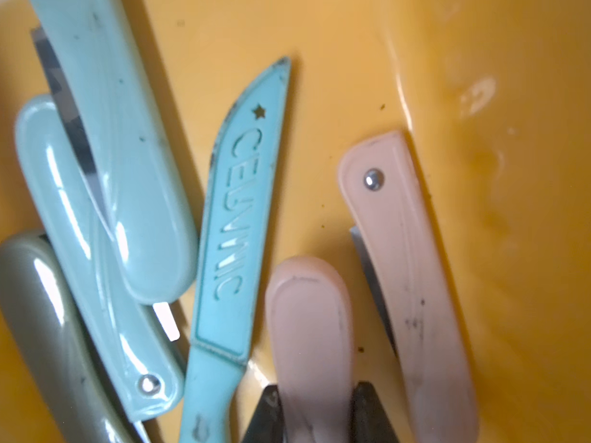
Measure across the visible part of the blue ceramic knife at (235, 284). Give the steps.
Actual size ≈ 1.9 cm
Edges: (197, 279), (258, 287)
Apparent size = √((258 − 197)² + (287 − 279)²) = 62 px
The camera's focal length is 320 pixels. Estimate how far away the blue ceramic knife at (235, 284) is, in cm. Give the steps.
Distance = focal length × actual size / apparent size = 320 × 1.9 / 62 = 9.8 cm
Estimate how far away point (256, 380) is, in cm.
11.0
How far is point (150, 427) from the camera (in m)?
0.114
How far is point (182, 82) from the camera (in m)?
0.097
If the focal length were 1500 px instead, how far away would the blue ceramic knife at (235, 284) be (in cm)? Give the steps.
Distance = focal length × actual size / apparent size = 1500 × 1.9 / 62 = 46.0 cm
